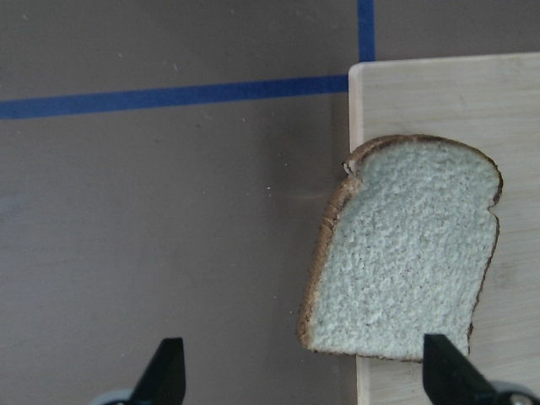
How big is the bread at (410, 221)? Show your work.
Actual size ≈ 13.3 cm
Endpoints: (379, 357), (431, 136)
Apparent size = √((431 - 379)² + (357 - 136)²) = 227 px
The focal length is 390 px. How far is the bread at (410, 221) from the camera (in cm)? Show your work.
Depth = focal length × actual size / apparent size = 390 × 13.3 / 227 = 22.9 cm
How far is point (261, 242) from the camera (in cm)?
23.7
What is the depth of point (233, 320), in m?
0.243
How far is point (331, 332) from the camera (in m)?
0.226
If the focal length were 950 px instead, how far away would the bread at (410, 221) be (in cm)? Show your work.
Depth = focal length × actual size / apparent size = 950 × 13.3 / 227 = 55.7 cm
